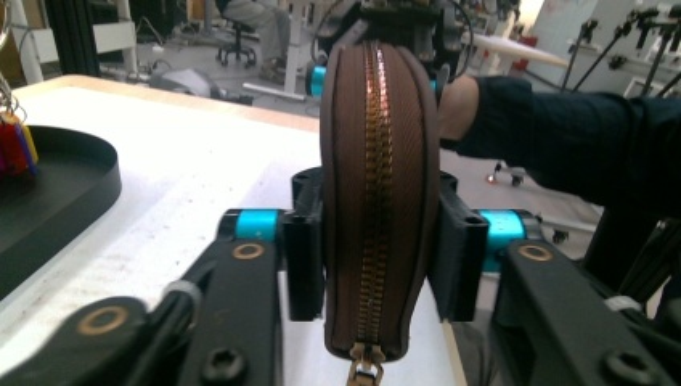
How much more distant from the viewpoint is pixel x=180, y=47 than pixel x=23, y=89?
299.0 centimeters
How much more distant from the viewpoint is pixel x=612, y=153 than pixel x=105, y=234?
5.6 centimeters
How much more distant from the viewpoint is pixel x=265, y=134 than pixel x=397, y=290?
39.6 centimeters
